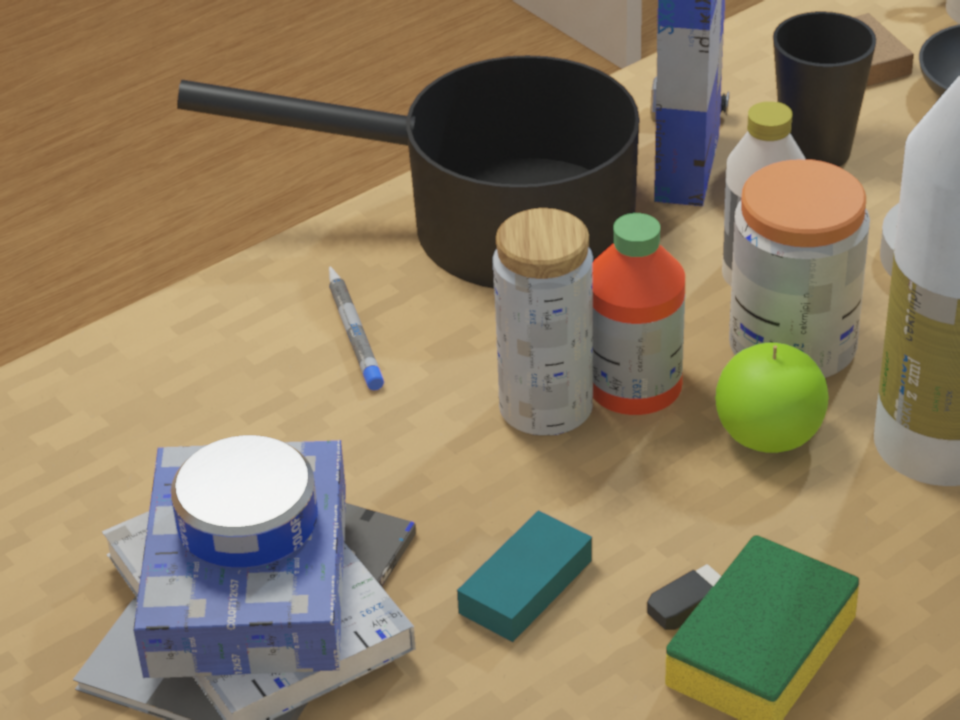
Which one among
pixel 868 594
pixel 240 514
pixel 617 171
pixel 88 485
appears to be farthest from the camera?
pixel 617 171

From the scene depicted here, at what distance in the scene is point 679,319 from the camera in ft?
4.762

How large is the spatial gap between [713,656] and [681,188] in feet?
1.600

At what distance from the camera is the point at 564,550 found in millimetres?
1360

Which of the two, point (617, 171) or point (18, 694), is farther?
point (617, 171)

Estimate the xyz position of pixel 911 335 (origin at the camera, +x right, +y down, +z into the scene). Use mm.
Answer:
(268, -15, 1361)

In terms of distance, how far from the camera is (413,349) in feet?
5.073

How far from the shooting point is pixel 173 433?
4.880ft

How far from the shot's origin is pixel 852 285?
4.787ft

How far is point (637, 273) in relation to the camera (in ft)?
4.669

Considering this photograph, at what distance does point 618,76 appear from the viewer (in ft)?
5.917

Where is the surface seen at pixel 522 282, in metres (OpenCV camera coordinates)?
(0.027, -0.049, 1.387)

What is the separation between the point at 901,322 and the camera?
4.478ft

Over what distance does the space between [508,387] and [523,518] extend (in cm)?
9.3

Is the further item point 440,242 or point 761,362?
point 440,242

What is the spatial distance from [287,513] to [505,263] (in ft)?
0.755

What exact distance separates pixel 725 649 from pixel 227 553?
295 mm
